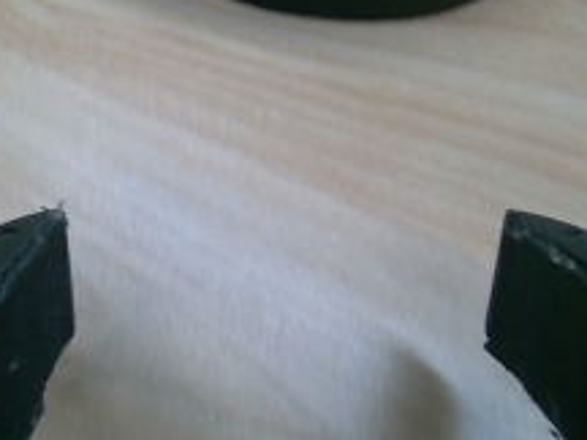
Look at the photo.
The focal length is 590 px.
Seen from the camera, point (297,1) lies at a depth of 15.9 cm.
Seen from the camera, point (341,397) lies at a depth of 10.8 cm.
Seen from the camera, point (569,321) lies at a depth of 7.9 cm.
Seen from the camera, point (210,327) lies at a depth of 11.1 cm.
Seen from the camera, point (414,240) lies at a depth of 12.9 cm.
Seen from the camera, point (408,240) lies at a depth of 12.9 cm.
